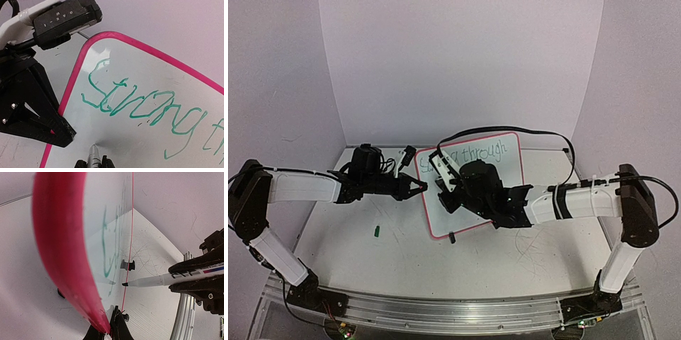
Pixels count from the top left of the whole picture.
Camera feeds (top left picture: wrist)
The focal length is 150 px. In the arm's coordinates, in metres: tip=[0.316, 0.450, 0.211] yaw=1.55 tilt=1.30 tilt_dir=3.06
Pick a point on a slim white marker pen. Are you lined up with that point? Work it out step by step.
Slim white marker pen: pixel (94, 160)
Where the gripper would land, going straight down: (96, 166)
Gap right in the image: about -0.003 m
Gap up in the image: about 0.002 m
Image right, in the arm's axes = (cos(yaw), sin(yaw)) = (cos(1.55), sin(1.55)) = (0.021, 1.000)
Image up, in the arm's axes = (-sin(yaw), cos(yaw)) = (-1.000, 0.021)
Move = gap right * image right + gap up * image up = -0.003 * (0.021, 1.000) + 0.002 * (-1.000, 0.021) = (-0.002, -0.003) m
New position = tip + move = (0.316, 0.450) + (-0.002, -0.003) = (0.314, 0.447) m
Length of the move = sqrt((-0.002)^2 + (-0.003)^2) = 0.004 m
Lined up (within 0.02 m)? 0.004 < 0.02, so yes
